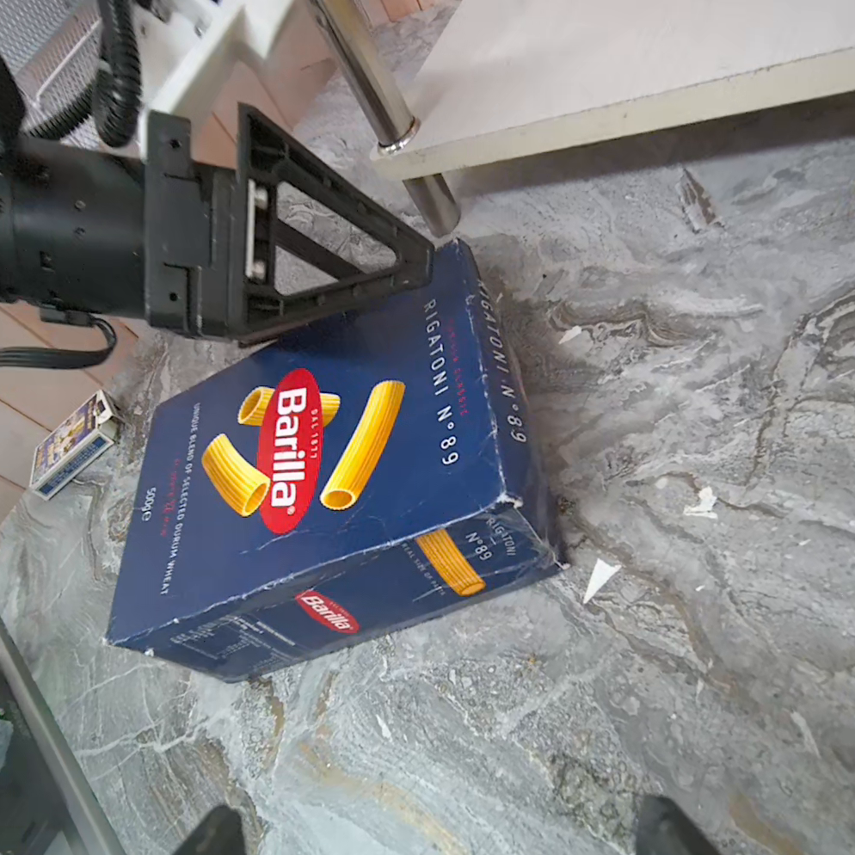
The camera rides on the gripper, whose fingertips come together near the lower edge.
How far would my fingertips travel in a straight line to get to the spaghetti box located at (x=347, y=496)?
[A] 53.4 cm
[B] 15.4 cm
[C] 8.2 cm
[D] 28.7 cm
[B]
